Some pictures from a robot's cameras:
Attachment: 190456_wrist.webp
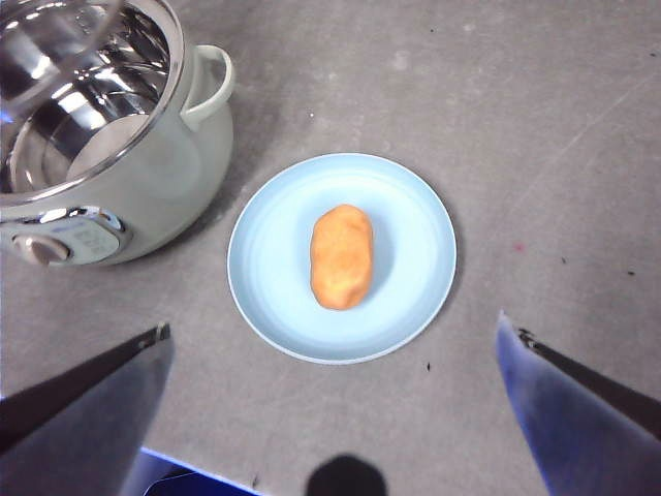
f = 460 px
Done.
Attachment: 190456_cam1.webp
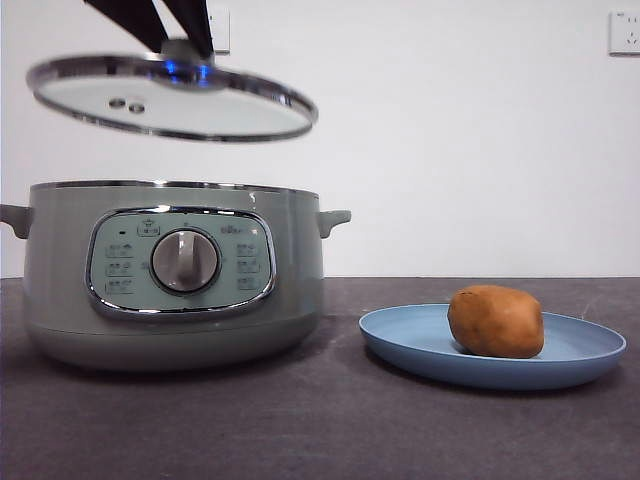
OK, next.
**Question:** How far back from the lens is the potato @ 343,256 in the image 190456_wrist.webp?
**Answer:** Roughly 365 millimeters from the viewpoint.

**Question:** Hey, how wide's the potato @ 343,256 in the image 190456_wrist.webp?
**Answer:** Something like 51 millimeters.

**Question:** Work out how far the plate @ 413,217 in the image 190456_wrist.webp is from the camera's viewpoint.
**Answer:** Around 426 millimeters.

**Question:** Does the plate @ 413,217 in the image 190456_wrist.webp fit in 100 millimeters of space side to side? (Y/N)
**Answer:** N

